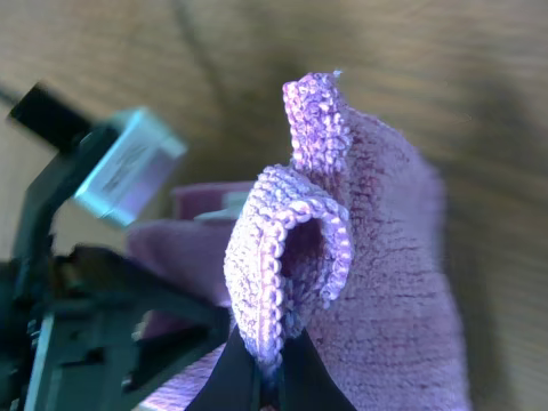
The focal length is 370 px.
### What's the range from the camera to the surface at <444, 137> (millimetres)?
about 189mm

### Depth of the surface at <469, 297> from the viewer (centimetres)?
about 17cm

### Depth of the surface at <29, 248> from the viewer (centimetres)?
about 14cm

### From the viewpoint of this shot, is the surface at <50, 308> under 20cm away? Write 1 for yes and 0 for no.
1

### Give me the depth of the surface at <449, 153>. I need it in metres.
about 0.19m

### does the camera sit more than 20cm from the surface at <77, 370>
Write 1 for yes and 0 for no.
0

